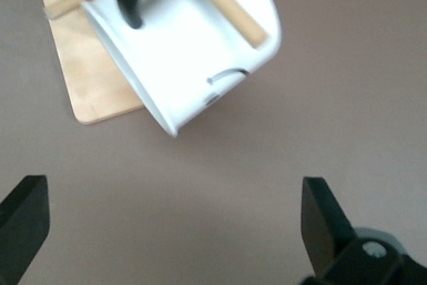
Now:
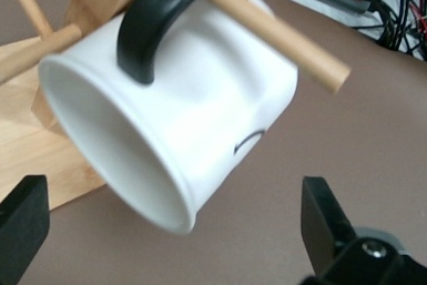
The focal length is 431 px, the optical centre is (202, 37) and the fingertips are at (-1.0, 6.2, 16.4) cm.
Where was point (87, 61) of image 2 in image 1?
[100, 7]
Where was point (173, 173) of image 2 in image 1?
[152, 98]
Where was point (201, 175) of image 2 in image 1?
[175, 98]
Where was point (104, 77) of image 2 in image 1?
[108, 20]
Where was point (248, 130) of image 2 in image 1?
[223, 68]
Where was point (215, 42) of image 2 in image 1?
out of view
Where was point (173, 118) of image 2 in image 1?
[154, 54]
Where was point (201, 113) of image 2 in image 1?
[178, 52]
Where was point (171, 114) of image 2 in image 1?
[152, 51]
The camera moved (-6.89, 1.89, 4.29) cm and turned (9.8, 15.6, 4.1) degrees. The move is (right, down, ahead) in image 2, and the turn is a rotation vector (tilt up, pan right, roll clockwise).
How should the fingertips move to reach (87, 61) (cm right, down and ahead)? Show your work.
Match in image 1: (100, 7)
Lens distortion: small
With the camera's turn undone = (100, 7) rotated by (-9.8, -15.6, -4.1) degrees = (-36, 95)
Disparity in x = -36 - 87 = -123 px
Pixels from centre = -36 - 202 = -238 px
Depth = (focal length · move right - pixels from centre · move ahead) / disparity = (431 · (-6.89) - (-238) · 4.29) / (-123) = (-2969.59 - (-1021.02)) / (-123) = -1948.57 / (-123) = 15.8 cm
Right of the camera = (x - centre x) · depth / focal length = (87 - 202) · 15.8 / 431 = -4.2 cm
Down from the camera = (y - centre y) · depth / focal length = (61 - 37) · 15.8 / 431 = 0.9 cm
Offset = (right, down, depth) - fingertips = (-4.2, 0.9, 15.8) - (-1.0, 6.2, 16.4) = (-3.2, -5.3, -0.6) cm
Between the fingers? no
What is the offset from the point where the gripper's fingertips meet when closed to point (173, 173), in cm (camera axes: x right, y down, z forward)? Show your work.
Match in image 1: (152, 98)
Lens distortion: small
With the camera's turn undone = (152, 98) rotated by (-9.8, -15.6, -4.1) degrees = (29, 192)
Disparity in x = 29 - 173 = -144 px
Pixels from centre = 29 - 202 = -173 px
Depth = (focal length · move right - pixels from centre · move ahead) / disparity = (431 · (-6.89) - (-173) · 4.29) / (-144) = (-2969.59 - (-742.17)) / (-144) = -2227.42 / (-144) = 15.5 cm
Right of the camera = (x - centre x) · depth / focal length = (173 - 202) · 15.5 / 431 = -1.0 cm
Down from the camera = (y - centre y) · depth / focal length = (173 - 37) · 15.5 / 431 = 4.9 cm
Offset = (right, down, depth) - fingertips = (-1.0, 4.9, 15.5) - (-1.0, 6.2, 16.4) = (0.0, -1.3, -0.9) cm
Between the fingers? maybe
